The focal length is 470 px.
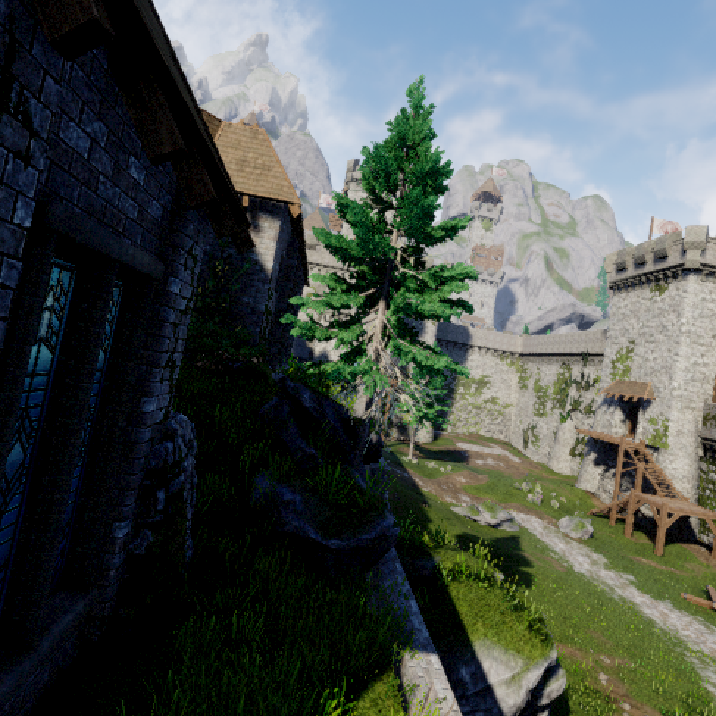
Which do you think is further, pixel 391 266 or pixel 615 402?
pixel 615 402

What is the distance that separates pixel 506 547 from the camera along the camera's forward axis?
26.5m

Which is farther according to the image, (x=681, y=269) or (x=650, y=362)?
(x=650, y=362)

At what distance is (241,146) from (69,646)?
16.1 metres

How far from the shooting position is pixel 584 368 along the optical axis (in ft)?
174

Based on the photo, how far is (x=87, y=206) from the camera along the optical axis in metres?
3.89

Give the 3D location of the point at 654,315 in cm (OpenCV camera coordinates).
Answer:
(2483, -369, 3861)

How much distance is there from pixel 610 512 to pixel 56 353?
3943 cm

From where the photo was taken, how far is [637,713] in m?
14.6

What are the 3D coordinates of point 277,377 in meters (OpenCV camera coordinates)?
(-1.93, 0.41, 11.40)

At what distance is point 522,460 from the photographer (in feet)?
183

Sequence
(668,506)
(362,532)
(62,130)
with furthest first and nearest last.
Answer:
(668,506)
(362,532)
(62,130)

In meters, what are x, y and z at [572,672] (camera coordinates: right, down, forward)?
(7.17, 10.40, 16.15)

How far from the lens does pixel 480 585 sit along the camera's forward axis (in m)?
12.8

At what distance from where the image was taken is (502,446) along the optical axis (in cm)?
6313

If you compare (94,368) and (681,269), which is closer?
(94,368)

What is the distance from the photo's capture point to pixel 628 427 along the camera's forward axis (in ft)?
135

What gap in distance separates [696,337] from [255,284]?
3500 cm

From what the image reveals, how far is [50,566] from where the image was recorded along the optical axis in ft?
14.2

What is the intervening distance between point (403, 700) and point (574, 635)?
1542cm

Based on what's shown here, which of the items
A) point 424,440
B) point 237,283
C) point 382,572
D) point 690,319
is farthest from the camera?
point 424,440

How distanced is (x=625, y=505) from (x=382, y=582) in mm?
32840

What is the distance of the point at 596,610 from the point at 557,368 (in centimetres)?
4188
